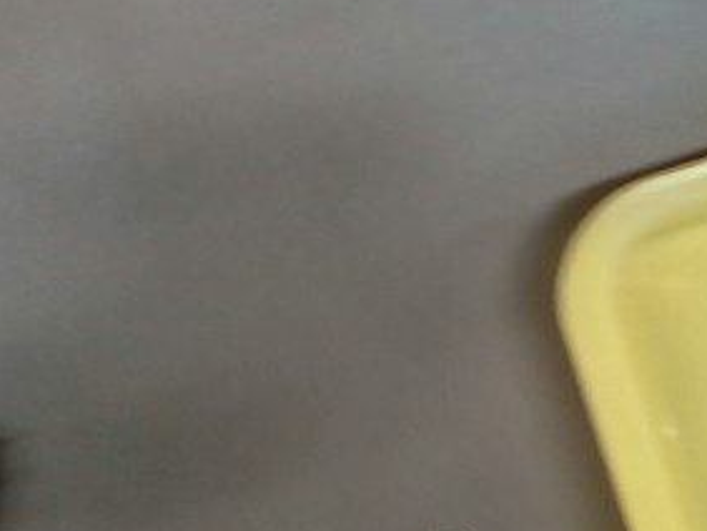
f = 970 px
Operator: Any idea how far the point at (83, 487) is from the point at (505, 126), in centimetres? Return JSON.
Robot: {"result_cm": 19.4}
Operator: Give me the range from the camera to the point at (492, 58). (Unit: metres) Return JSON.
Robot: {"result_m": 0.313}
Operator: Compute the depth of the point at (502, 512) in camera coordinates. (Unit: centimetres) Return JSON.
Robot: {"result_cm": 34.3}
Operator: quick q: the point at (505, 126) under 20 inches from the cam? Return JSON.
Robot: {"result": true}
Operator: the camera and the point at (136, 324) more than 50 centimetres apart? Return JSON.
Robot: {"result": false}
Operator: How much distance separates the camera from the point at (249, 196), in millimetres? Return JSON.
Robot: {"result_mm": 324}
